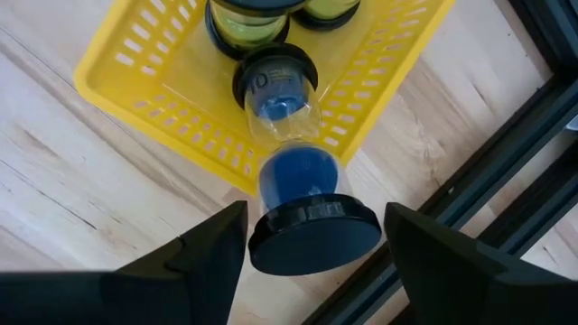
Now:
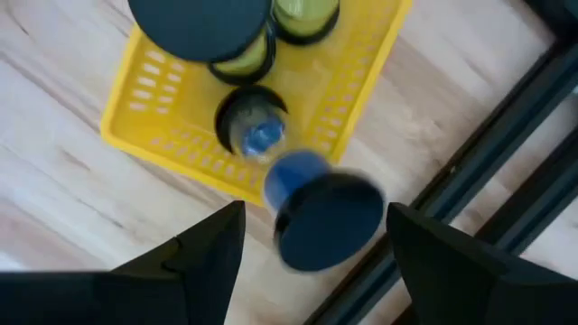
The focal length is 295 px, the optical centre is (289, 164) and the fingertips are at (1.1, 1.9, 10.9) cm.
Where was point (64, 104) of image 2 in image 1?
[31, 73]
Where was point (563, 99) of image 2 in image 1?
[556, 134]
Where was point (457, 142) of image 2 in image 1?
[456, 163]
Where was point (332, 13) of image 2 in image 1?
[355, 3]
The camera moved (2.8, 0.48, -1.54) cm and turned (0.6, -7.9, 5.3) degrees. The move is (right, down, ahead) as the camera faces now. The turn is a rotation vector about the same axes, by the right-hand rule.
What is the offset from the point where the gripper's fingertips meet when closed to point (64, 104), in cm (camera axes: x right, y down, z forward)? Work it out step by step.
Match in image 1: (31, 73)
Lens distortion: small
With the camera's turn undone = (31, 73) rotated by (-0.6, 7.9, -5.3) degrees = (90, 105)
Disparity in x = 90 - 64 = 26 px
Pixels from centre = 90 - 289 = -199 px
Depth = (focal length * move right - pixels from centre * move ahead) / disparity = (295 * 2.8 - (-199) * (-1.54)) / 26 = (826 - 306.46) / 26 = 519.54 / 26 = 20.0 cm
Right of the camera: about -15.5 cm
Down from the camera: about -4.1 cm
Offset = (right, down, depth) - fingertips = (-15.5, -4.1, 20.0) - (1.1, 1.9, 10.9) = (-16.6, -6.0, 9.1) cm
Between the fingers? no
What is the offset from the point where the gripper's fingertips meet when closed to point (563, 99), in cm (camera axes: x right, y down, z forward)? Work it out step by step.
Match in image 1: (556, 134)
Lens distortion: small
With the camera's turn undone = (556, 134) rotated by (-0.6, 7.9, -5.3) degrees = (636, 102)
Disparity in x = 636 - 563 = 73 px
Pixels from centre = 636 - 289 = 347 px
Depth = (focal length * move right - pixels from centre * move ahead) / disparity = (295 * 2.8 - 347 * (-1.54)) / 73 = (826 - (-534.38)) / 73 = 1360.38 / 73 = 18.6 cm
Right of the camera: about 17.5 cm
Down from the camera: about -4.1 cm
Offset = (right, down, depth) - fingertips = (17.5, -4.1, 18.6) - (1.1, 1.9, 10.9) = (16.4, -6.0, 7.7) cm
Between the fingers? no
